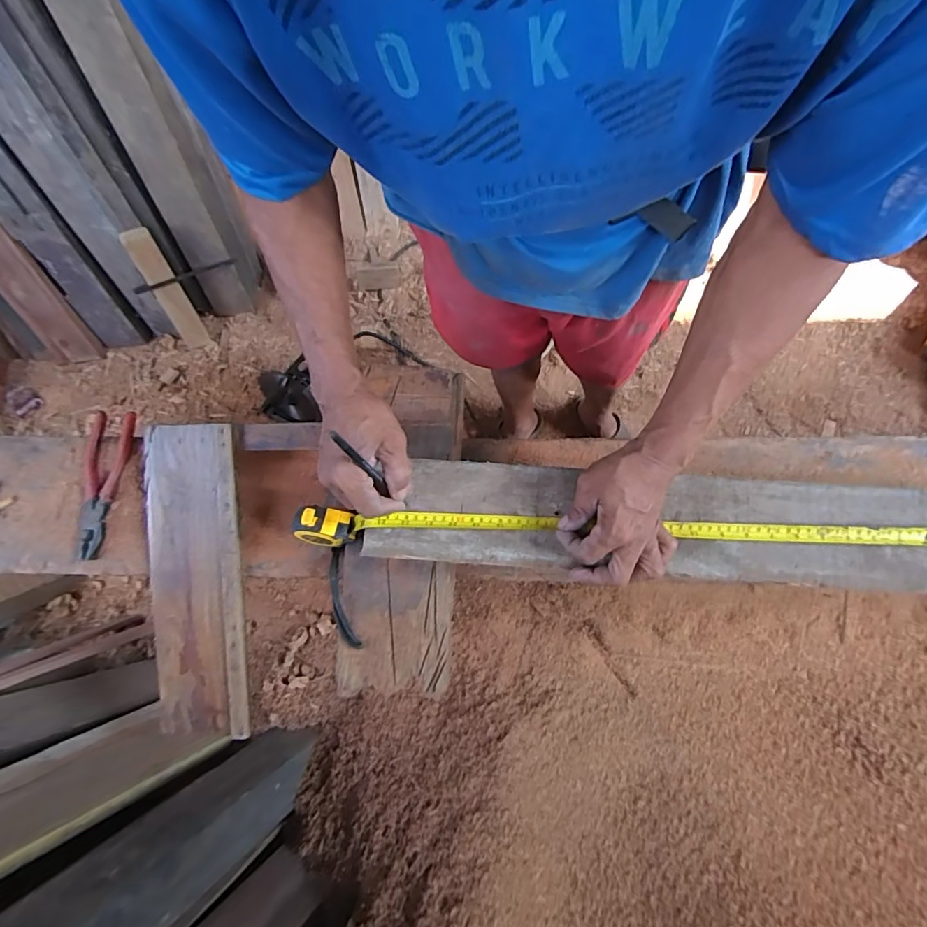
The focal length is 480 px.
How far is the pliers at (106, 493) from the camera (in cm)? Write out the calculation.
Edges: (106, 413), (87, 561)
Actual size parallel to the image plane ≈ 19.2 cm
Size in the image = √((106 − 87)² + (561 − 413)²) = 149 px
Distance = focal length × actual size ÷ size in the image = 480 × 19.2 ÷ 149 = 61.9 cm
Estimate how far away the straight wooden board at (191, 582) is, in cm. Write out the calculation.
Edges: (186, 425), (205, 731)
Actual size parallel to the image plane ≈ 38.4 cm
Size in the image = √((205 − 186)² + (731 − 425)²) = 307 px
Distance = focal length × actual size ÷ size in the image = 480 × 38.4 ÷ 307 = 60.0 cm
